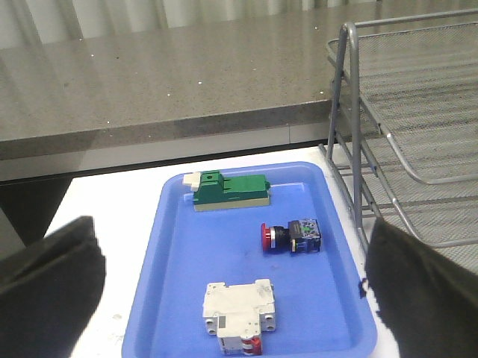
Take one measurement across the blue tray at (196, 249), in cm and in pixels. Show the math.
Actual size ≈ 25.5 cm
Edges: (145, 260), (352, 260)
Size in the image = 352 - 145 = 207 px
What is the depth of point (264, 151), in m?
0.699
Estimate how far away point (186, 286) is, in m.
0.463
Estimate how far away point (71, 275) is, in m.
0.081
